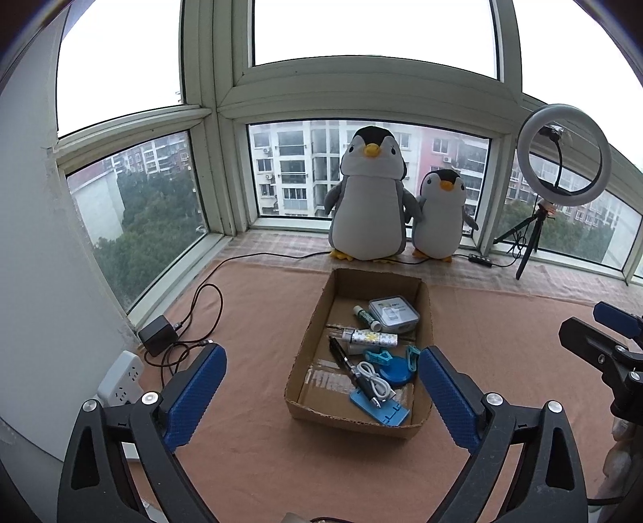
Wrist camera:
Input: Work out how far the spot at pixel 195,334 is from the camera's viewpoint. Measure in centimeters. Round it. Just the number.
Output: 40
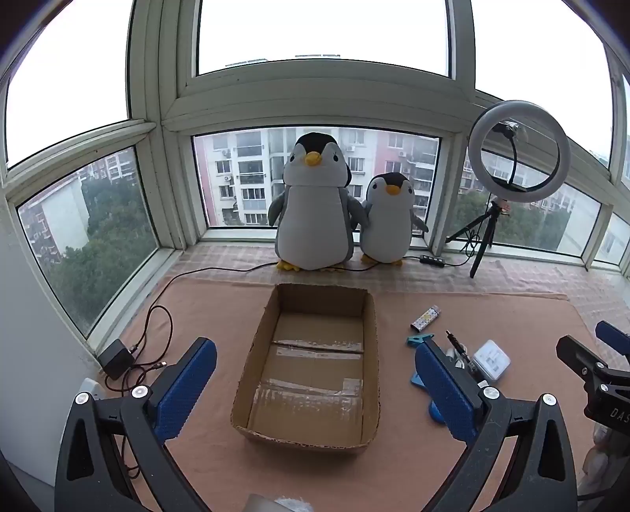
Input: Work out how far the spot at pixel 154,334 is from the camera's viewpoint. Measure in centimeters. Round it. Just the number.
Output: 39
